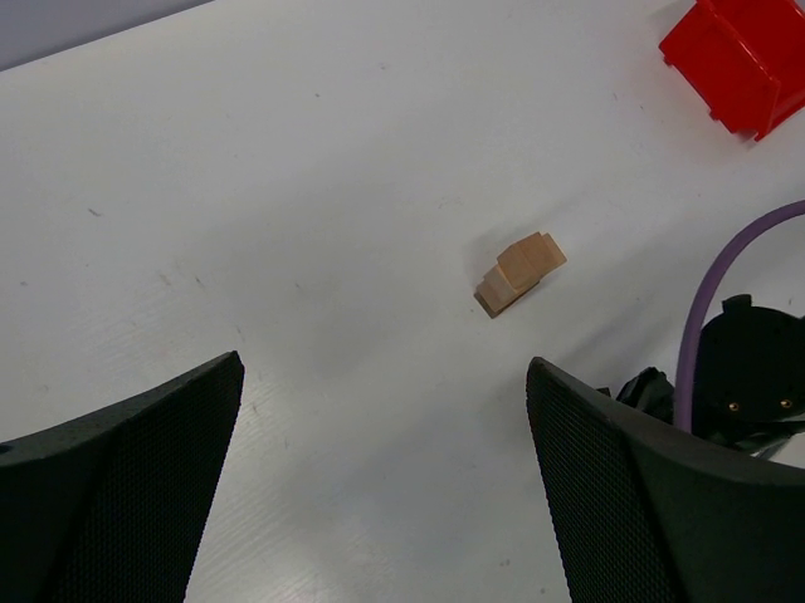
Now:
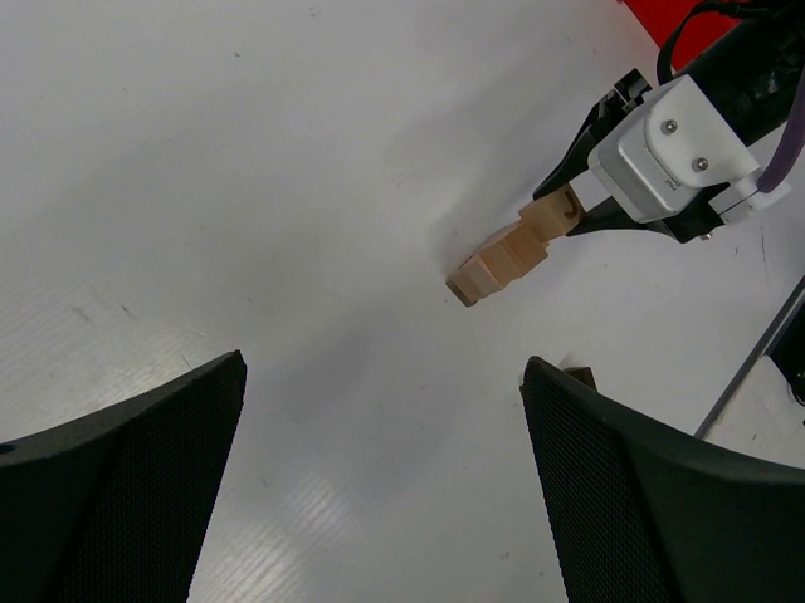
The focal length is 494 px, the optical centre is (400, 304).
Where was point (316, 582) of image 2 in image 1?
[318, 543]
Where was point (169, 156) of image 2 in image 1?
[252, 167]
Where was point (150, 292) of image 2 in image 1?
[220, 269]
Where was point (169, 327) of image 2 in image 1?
[229, 299]
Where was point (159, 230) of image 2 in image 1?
[235, 223]
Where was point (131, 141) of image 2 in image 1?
[225, 154]
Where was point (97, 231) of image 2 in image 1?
[188, 219]
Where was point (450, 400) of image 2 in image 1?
[466, 400]
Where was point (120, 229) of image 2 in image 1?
[205, 219]
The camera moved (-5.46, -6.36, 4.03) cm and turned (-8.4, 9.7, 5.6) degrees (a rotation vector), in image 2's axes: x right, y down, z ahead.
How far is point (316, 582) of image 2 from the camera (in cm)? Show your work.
Match in image 1: (318, 543)
Lens distortion: small
With the camera's turn undone = (318, 543) rotated by (8.4, -9.7, -5.6) degrees = (257, 477)
Shift in y = 477 - 582 = -105 px
Pixels from centre = 477 - 304 = 173 px
Depth = (focal length · move down - pixels from centre · move ahead) / shift = (494 · (-6.36) - 173 · 4.03) / (-105) = (-3141.84 - 697.19) / (-105) = -3839.03 / (-105) = 36.6 cm
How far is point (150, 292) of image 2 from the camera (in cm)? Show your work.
Match in image 1: (220, 269)
Lens distortion: small
With the camera's turn undone = (220, 269) rotated by (8.4, -9.7, -5.6) degrees = (106, 213)
Shift in y = 213 - 292 = -79 px
Pixels from centre = 213 - 304 = -91 px
Depth = (focal length · move down - pixels from centre · move ahead) / shift = (494 · (-6.36) - (-91) · 4.03) / (-79) = (-3141.84 - (-366.73)) / (-79) = -2775.11 / (-79) = 35.1 cm
